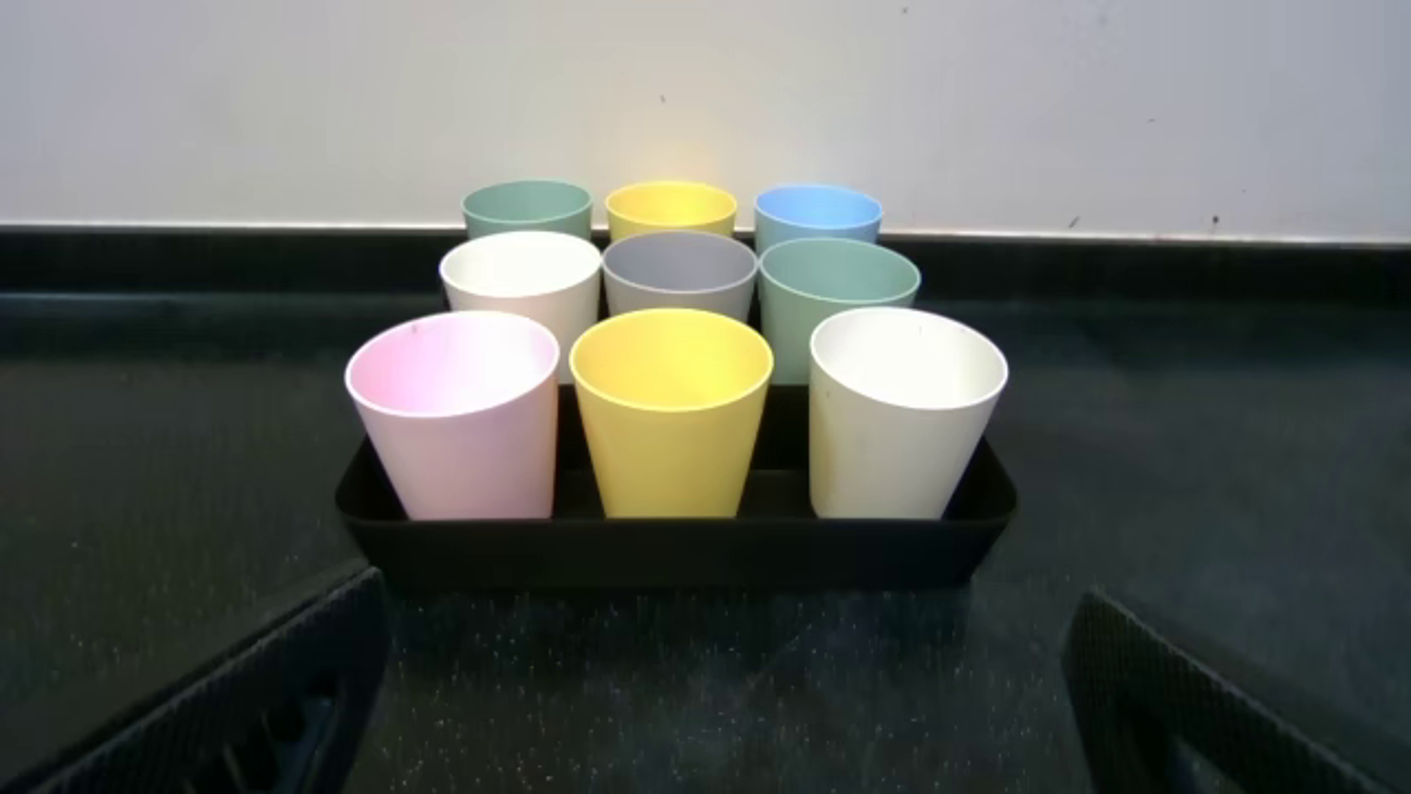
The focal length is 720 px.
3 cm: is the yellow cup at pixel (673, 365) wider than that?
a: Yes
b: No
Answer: a
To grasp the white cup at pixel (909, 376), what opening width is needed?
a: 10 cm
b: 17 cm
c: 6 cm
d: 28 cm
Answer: c
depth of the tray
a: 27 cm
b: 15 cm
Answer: a
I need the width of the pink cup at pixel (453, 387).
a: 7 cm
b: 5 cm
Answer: a
